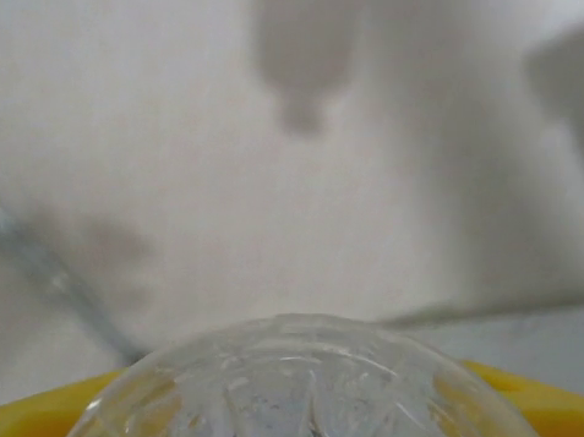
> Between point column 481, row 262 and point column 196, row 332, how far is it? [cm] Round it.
~50 centimeters
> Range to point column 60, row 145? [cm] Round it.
~63 centimeters
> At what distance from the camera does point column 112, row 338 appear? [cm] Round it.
~92 centimeters
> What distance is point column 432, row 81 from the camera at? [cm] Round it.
~43 centimeters
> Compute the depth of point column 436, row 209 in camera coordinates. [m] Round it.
~0.52 meters
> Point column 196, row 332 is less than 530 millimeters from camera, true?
nope
